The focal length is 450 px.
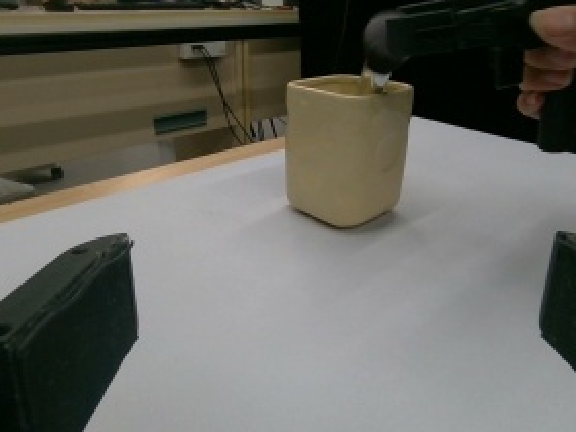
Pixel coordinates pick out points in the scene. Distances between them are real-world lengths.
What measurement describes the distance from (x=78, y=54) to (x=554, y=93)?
4.384ft

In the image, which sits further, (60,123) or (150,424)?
(60,123)

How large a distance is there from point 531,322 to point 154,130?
4.852ft

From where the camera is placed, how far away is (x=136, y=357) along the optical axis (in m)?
0.238

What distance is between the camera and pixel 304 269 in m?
0.316

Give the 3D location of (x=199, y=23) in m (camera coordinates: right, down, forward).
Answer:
(-0.255, -0.556, 1.294)

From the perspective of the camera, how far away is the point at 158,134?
5.167 ft

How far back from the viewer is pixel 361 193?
0.353m

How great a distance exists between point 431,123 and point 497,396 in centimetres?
53.1

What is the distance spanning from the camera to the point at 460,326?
0.261 meters

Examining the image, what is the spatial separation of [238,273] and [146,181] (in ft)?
0.795

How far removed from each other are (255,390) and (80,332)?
16.0 cm

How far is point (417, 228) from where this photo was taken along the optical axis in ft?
1.230

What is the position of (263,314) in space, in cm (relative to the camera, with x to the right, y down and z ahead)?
(-1.5, 6.0, 27.2)

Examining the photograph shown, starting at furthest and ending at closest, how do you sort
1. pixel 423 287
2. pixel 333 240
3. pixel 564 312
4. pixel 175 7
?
pixel 175 7, pixel 333 240, pixel 423 287, pixel 564 312

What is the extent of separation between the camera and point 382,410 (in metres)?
0.207

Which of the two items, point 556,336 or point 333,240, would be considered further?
point 333,240

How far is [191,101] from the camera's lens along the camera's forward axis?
1604 millimetres

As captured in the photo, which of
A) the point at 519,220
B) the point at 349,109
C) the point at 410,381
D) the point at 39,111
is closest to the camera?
the point at 410,381

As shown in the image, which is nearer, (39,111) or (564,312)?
(564,312)

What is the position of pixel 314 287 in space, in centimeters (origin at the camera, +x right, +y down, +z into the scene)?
(1.8, 4.8, 29.7)

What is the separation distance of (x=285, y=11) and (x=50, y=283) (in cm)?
157.9

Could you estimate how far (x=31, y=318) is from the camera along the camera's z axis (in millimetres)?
64
